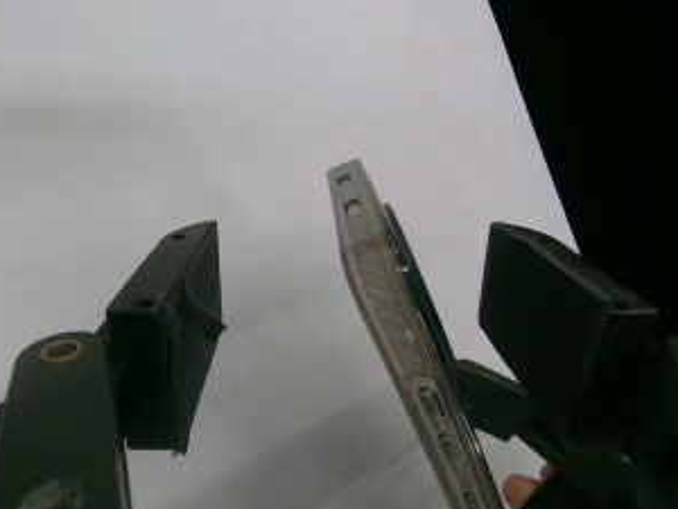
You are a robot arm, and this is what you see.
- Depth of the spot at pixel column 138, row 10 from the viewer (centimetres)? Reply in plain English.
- The depth is 20.6cm.
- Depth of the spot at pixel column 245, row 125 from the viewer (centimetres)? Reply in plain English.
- The depth is 23.2cm.
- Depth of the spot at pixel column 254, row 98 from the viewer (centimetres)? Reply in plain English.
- The depth is 24.0cm.
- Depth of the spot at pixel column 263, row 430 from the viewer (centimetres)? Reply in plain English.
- The depth is 20.2cm.
